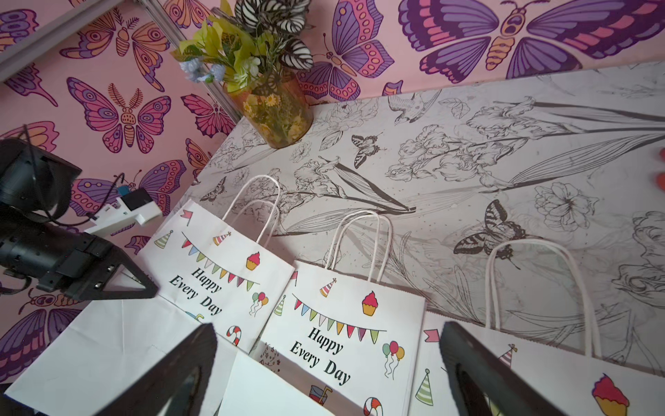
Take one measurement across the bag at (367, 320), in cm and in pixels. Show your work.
True size ≈ 20.1 cm
Edge pixels: (277, 305), (420, 329)
Size in the image = √((420 - 277)² + (329 - 305)²) = 145 px
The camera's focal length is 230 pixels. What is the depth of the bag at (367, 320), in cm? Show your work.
Depth = focal length · true size / size in the image = 230 · 20.1 / 145 = 31.9 cm
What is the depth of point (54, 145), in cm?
52.6
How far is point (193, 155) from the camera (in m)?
0.774
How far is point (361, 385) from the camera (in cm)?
26.1
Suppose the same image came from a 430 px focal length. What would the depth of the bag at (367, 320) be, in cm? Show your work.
Depth = focal length · true size / size in the image = 430 · 20.1 / 145 = 59.6 cm
